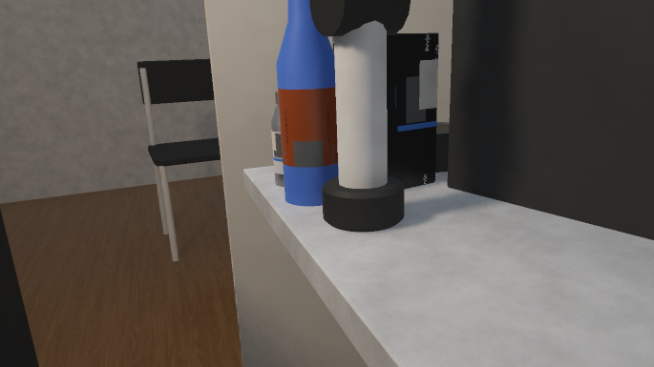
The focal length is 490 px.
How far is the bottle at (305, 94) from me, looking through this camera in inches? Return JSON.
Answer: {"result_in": 18.4}
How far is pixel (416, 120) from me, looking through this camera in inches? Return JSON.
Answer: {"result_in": 20.9}
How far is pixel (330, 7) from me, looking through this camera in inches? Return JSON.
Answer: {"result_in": 15.1}
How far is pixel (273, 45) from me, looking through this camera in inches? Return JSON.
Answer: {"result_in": 31.3}
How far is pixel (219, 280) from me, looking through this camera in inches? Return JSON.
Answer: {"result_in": 78.2}
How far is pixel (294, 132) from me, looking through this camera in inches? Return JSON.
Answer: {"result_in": 18.9}
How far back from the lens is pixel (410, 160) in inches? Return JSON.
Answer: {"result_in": 21.1}
